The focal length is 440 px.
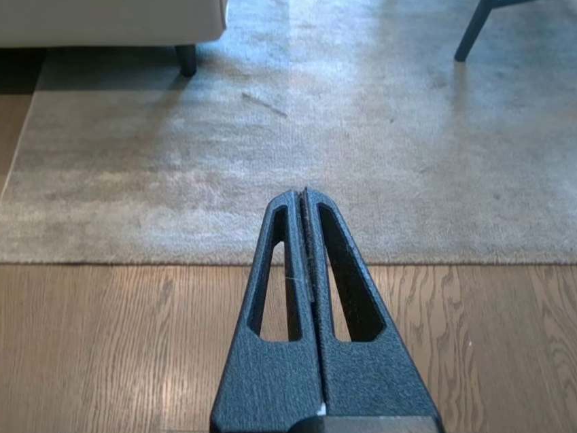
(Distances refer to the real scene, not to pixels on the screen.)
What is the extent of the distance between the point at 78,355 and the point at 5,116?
0.556 m

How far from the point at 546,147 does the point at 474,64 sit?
0.251m

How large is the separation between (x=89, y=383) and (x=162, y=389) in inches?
4.64

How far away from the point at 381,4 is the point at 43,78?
32.18 inches

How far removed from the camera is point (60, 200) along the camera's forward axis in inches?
31.78

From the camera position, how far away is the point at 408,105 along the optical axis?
37.25 inches

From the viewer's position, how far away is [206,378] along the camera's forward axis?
2.234 ft

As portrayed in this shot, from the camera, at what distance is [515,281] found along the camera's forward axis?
0.776 m

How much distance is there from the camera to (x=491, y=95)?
96.8cm

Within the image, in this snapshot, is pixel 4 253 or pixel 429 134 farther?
pixel 429 134

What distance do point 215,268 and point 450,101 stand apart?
0.615 meters

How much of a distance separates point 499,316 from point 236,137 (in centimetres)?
58.3

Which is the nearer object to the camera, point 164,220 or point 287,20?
point 164,220

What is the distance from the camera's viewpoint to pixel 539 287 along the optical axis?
77.4cm

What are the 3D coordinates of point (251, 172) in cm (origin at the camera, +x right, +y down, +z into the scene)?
(-7.3, -8.5, 85.2)

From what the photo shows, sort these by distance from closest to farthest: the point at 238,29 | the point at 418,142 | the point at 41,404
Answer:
the point at 41,404, the point at 418,142, the point at 238,29

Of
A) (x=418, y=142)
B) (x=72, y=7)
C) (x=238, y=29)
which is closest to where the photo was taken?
(x=72, y=7)

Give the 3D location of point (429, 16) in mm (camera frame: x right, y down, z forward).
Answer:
(339, -483, 1079)

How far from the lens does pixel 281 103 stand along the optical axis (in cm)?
93.6

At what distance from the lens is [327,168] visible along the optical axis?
862 mm

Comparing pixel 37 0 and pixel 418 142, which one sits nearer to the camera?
pixel 37 0

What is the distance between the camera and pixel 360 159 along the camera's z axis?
34.53 inches

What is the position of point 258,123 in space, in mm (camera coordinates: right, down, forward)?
(-64, -193, 909)
